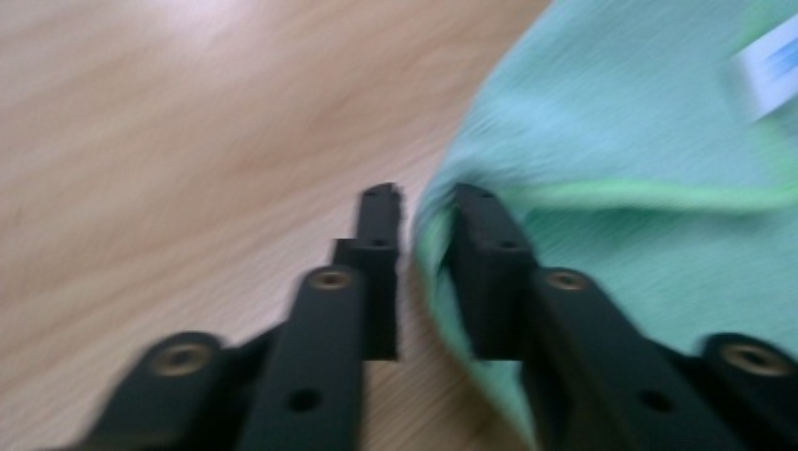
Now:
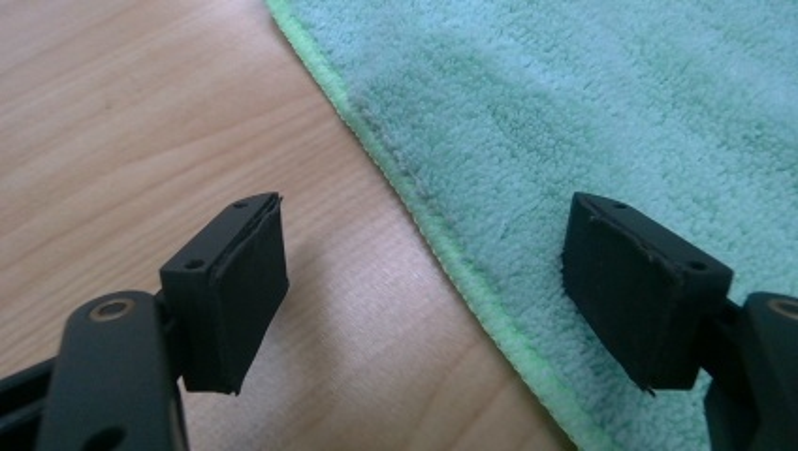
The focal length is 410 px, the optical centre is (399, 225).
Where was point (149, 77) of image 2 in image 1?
[72, 179]
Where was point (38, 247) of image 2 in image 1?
out of view
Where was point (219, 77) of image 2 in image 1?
[154, 183]
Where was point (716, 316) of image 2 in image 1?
on the gripper
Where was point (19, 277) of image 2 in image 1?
out of view
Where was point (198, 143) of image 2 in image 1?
[129, 263]
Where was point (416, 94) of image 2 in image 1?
hidden
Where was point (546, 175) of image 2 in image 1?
hidden
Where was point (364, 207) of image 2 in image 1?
hidden
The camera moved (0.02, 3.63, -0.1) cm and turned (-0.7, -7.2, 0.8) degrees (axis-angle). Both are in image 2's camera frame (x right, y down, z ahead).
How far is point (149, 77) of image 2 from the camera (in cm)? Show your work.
Same point in image 1: (72, 179)
Lens distortion: small
Without the rotation = (72, 179) rotated by (0.7, 7.2, -0.8) degrees = (148, 182)
Shift in y = 182 - 77 = 105 px
Pixels from centre = 182 - 225 = -43 px
Depth = (focal length × move down - pixels from centre × move ahead) / shift = (410 × 3.63 - (-43) × (-0.1)) / 105 = (1488.3 - 4.3) / 105 = 1484 / 105 = 14.1 cm
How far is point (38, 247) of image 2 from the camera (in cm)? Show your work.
Same point in image 1: out of view, so can't triangulate
Depth ≈ 11.8 cm
